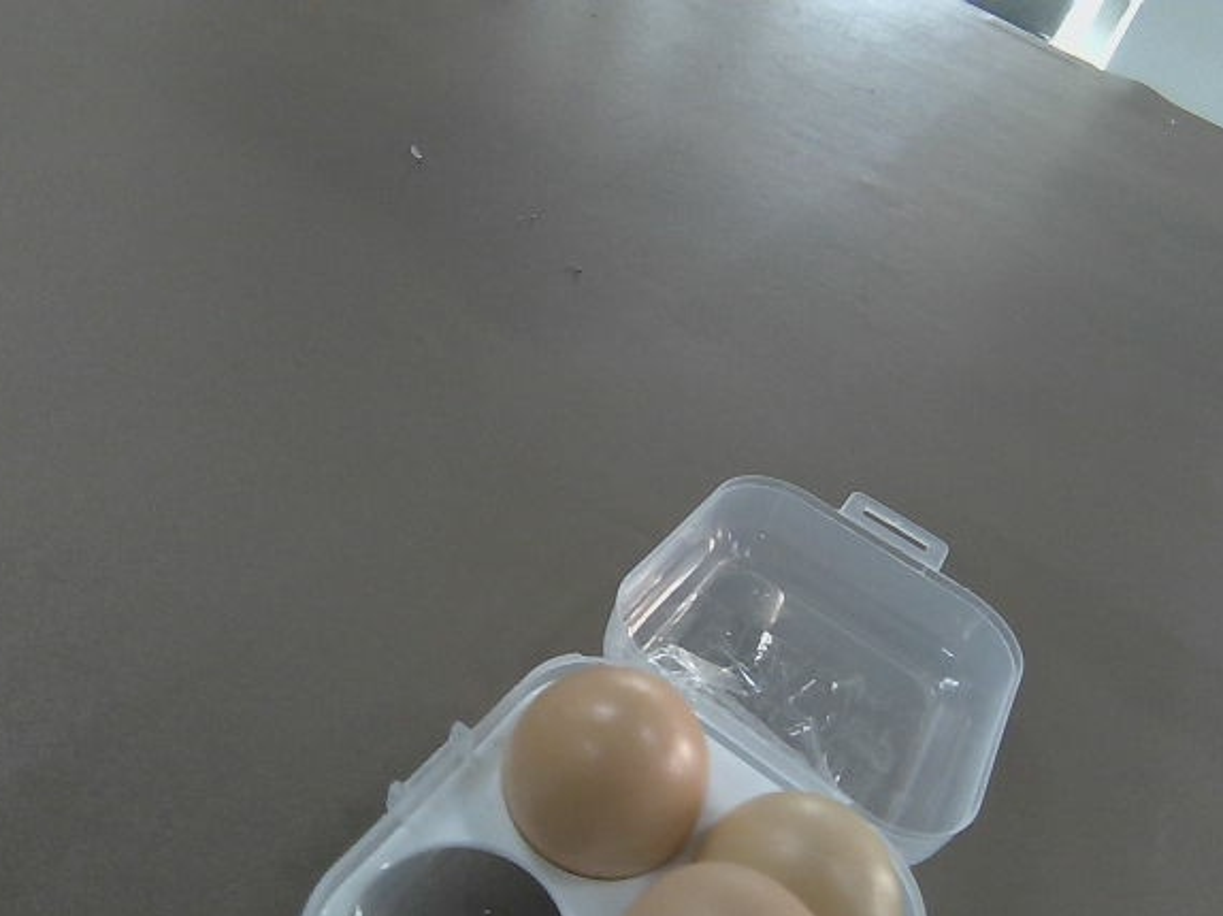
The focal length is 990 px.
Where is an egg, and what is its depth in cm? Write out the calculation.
Location: (604, 765)
Edges: (580, 874), (631, 669)
Apparent size = √((631 − 580)² + (874 − 669)²) = 211 px
Physical size ≈ 4.0 cm
Distance = focal length × physical size ÷ apparent size = 990 × 4.0 ÷ 211 = 18.8 cm
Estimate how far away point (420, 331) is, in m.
0.356
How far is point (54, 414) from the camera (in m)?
0.280
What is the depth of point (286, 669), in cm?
24.5
